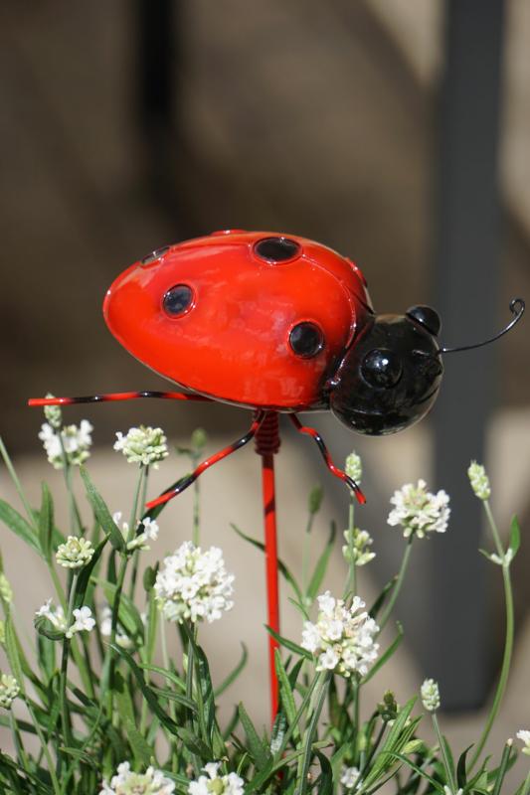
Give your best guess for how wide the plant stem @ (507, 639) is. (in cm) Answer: about 0.2 centimeters
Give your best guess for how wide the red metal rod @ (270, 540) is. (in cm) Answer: about 0.4 centimeters
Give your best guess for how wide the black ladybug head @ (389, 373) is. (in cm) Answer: about 2.9 centimeters
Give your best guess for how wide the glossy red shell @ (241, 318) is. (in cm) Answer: about 5.0 centimeters
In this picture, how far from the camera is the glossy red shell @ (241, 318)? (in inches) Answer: about 18.3 inches
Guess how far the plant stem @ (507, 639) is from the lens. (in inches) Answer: about 18.2 inches
